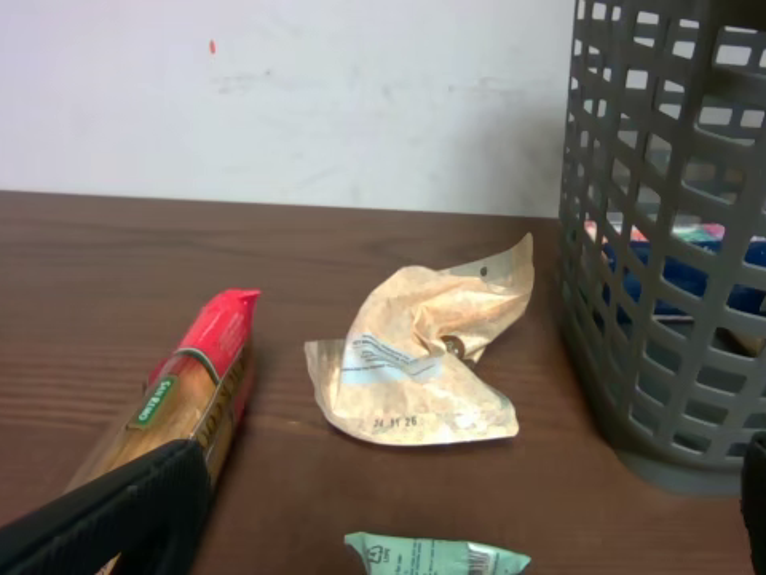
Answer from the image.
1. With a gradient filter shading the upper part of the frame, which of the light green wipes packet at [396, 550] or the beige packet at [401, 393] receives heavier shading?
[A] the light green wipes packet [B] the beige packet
[B]
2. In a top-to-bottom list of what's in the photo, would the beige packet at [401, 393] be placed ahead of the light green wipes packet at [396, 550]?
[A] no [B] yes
[B]
